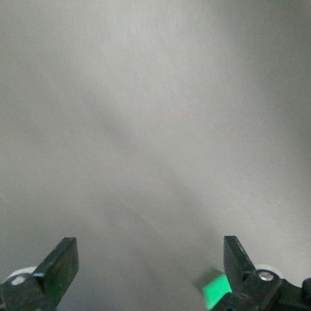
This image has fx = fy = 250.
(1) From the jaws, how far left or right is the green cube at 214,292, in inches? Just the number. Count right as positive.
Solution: 2.8
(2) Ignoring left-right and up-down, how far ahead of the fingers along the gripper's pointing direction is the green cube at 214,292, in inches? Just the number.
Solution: 5.9
